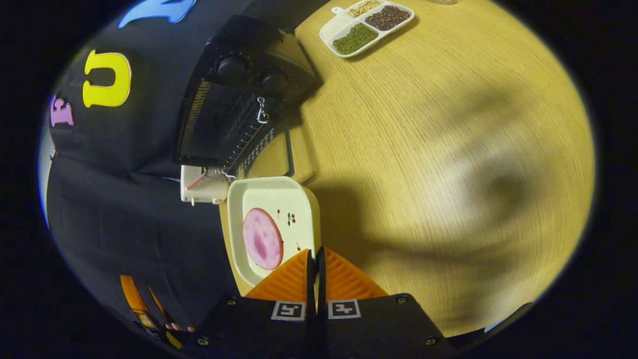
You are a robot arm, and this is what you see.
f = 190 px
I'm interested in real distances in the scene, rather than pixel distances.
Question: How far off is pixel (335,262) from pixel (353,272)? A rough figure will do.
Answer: Approximately 2cm.

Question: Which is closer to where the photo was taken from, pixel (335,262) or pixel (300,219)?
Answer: Pixel (335,262).

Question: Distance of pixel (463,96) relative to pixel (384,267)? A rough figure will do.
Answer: Approximately 22cm.

